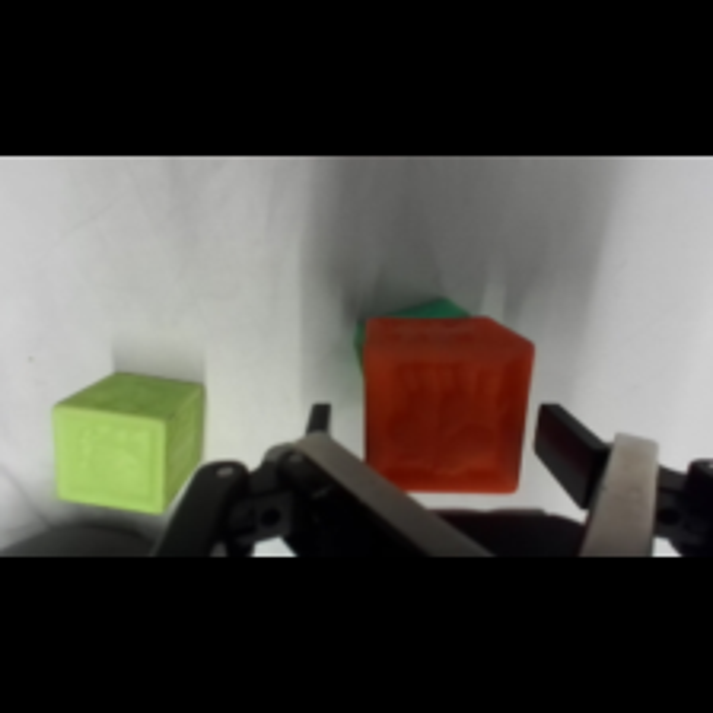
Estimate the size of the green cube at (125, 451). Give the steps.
Actual size ≈ 7.2 cm
Edges: (118, 509), (135, 376)
Size in the image = √((135 - 118)² + (509 - 376)²) = 134 px
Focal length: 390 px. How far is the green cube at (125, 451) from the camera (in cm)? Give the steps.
Depth = focal length × actual size / size in the image = 390 × 7.2 / 134 = 21.0 cm
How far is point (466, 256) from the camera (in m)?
0.21
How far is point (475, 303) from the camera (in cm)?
21.8
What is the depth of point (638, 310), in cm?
21.8
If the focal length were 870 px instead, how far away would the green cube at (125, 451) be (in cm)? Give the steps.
Depth = focal length × actual size / size in the image = 870 × 7.2 / 134 = 46.7 cm
